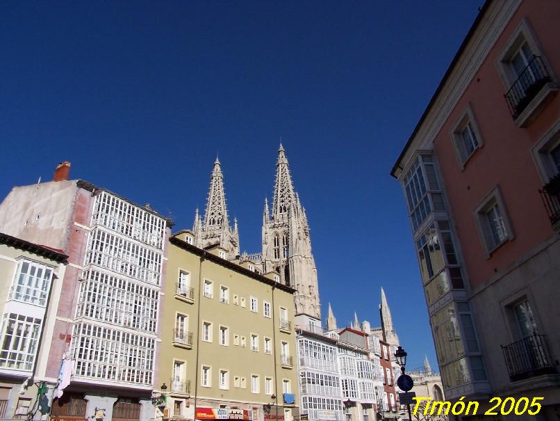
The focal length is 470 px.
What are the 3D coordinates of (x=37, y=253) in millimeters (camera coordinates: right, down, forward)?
(-12765, 2264, 24484)

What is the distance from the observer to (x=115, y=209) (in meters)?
29.5

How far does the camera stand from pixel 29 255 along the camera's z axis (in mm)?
24109

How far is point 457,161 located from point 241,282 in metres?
23.2

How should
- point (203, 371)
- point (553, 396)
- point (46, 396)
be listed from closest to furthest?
1. point (553, 396)
2. point (46, 396)
3. point (203, 371)

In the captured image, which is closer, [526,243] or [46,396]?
[526,243]

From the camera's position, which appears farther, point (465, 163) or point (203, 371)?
point (203, 371)

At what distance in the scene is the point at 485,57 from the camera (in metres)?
15.5

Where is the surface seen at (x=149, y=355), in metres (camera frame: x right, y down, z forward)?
(-7.75, 8.59, 27.56)

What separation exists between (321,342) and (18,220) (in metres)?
29.2

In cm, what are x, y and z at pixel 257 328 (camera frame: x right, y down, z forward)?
(-178, 930, 3669)

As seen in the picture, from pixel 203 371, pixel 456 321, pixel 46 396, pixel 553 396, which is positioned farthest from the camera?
pixel 203 371

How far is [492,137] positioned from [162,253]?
73.7 ft

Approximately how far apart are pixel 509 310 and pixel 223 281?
78.9 feet

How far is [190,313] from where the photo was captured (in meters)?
31.5

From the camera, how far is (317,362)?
44.6 m

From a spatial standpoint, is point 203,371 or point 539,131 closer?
point 539,131

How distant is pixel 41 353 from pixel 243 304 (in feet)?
52.5

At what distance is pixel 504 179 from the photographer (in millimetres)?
14578

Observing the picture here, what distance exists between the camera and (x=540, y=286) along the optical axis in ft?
41.6

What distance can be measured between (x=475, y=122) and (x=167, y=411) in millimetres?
22998

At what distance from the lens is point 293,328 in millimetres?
40594

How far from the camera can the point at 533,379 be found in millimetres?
12219
